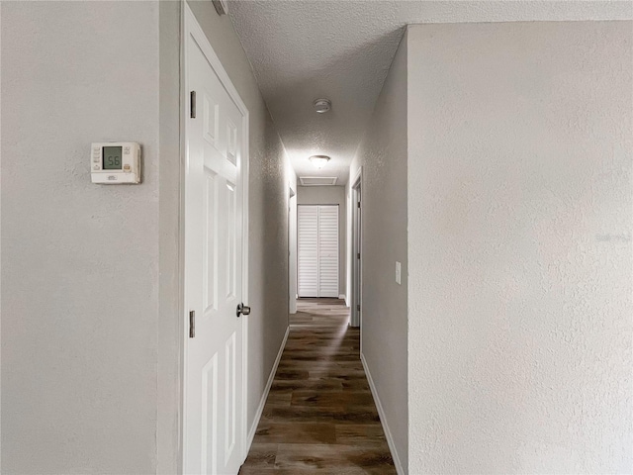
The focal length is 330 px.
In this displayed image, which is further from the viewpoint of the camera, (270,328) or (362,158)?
(362,158)

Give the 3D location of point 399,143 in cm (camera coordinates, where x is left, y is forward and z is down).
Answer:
(-44, 176, -49)

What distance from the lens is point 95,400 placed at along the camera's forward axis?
0.92 metres

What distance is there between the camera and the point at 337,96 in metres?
2.44

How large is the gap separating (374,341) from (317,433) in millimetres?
775

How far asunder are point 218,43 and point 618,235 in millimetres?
1973

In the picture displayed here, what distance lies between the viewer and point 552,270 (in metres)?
1.54

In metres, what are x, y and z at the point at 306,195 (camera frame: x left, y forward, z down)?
(0.20, 6.45, -0.81)

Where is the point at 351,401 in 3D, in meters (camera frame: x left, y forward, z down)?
(-0.26, 2.51, 1.23)

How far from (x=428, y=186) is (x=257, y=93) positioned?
1.39 metres

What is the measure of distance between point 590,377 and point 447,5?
5.88 ft

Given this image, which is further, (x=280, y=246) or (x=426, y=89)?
(x=280, y=246)

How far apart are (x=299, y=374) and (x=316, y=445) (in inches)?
39.5

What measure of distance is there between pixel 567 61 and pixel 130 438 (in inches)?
88.5

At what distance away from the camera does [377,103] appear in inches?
97.6

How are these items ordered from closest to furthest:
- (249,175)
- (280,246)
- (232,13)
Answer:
(232,13), (249,175), (280,246)

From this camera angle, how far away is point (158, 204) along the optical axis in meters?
0.91

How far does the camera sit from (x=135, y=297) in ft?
3.00

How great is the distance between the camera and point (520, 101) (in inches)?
61.1

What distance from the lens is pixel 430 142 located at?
1.56 m

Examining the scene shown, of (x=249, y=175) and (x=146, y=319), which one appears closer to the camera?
(x=146, y=319)

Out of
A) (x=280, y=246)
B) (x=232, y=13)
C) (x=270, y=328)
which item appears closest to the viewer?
(x=232, y=13)

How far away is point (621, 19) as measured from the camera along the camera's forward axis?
60.3 inches
